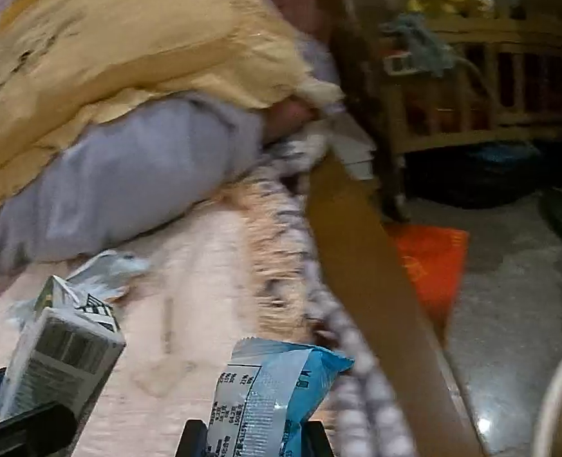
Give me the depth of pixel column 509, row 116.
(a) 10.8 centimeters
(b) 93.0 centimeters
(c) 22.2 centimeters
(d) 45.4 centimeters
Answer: (b)
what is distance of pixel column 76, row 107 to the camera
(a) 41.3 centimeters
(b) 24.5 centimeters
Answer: (a)
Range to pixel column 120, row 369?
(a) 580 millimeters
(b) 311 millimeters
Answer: (b)
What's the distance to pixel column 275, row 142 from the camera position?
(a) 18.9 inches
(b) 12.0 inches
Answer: (a)
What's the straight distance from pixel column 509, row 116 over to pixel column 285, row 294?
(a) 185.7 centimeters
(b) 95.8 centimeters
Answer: (b)
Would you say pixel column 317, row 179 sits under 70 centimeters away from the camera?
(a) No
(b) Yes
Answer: (b)
